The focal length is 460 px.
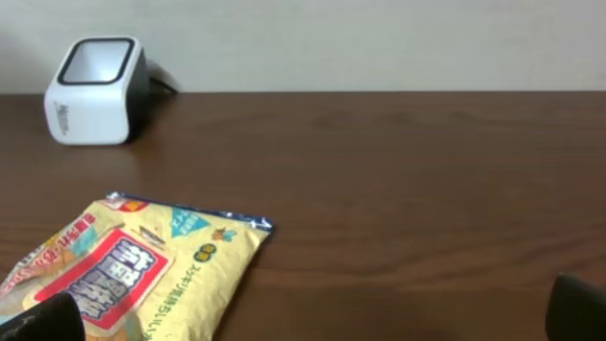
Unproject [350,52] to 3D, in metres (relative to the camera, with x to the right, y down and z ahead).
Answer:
(0.061, -0.151, 0.584)

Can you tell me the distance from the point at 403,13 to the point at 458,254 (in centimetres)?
33.4

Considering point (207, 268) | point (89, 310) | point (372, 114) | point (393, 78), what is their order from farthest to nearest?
point (393, 78)
point (372, 114)
point (207, 268)
point (89, 310)

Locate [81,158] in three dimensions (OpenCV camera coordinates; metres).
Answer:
(-0.231, -0.013, 0.475)

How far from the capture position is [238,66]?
59.7 centimetres

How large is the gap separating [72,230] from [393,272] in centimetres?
21.7

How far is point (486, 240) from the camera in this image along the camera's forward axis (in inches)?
13.98

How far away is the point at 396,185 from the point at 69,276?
0.277 metres

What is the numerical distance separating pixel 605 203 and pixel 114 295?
0.394 m

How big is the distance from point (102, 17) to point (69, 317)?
564mm

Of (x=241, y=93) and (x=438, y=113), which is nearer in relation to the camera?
(x=438, y=113)

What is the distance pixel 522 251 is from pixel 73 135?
445mm

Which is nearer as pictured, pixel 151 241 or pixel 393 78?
pixel 151 241

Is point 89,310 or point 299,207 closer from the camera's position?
point 89,310

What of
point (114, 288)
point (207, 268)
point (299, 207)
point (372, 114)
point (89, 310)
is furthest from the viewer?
point (372, 114)

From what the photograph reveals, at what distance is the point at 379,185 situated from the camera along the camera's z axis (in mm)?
422

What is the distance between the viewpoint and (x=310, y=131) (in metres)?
0.515

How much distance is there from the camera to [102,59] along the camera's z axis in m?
0.509

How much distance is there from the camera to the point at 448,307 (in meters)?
0.301

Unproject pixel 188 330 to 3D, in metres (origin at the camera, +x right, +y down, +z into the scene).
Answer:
(-0.064, 0.090, 0.258)

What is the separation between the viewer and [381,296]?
1.019 ft

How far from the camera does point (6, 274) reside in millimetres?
335

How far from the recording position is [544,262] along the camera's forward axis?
33.3 centimetres
